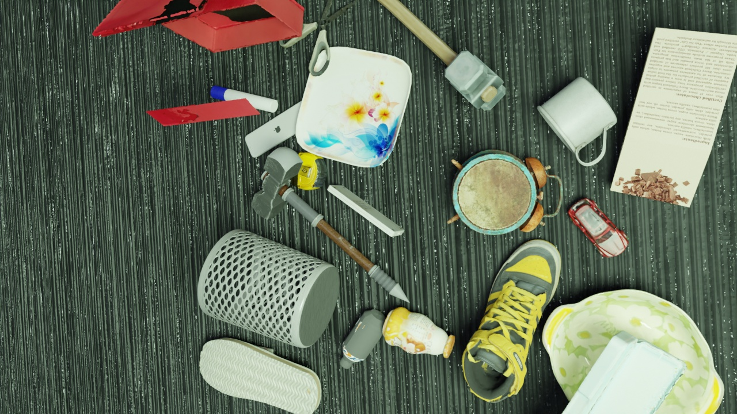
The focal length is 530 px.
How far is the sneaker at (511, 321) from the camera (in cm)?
74.0
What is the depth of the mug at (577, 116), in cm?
70.9
